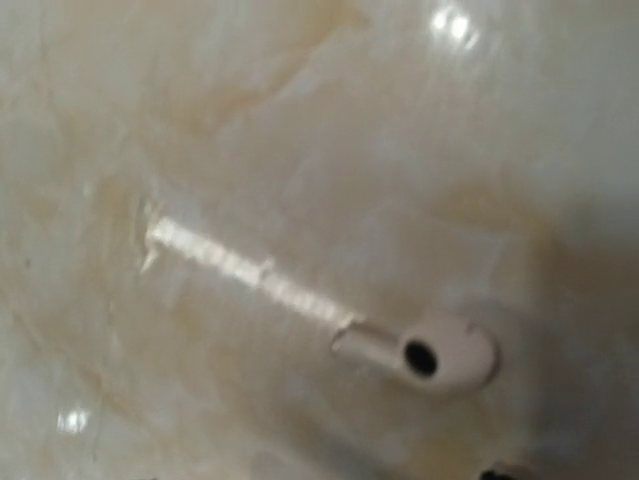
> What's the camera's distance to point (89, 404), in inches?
Somewhere near 5.7 inches.
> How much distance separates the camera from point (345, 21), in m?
The camera is 0.096 metres from point (345, 21).
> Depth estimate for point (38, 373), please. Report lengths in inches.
Looks like 6.1 inches.
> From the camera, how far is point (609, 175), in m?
Roughly 0.080 metres from the viewpoint.
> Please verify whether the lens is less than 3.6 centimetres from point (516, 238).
No.
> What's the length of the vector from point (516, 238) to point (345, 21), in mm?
About 53 millimetres apart.
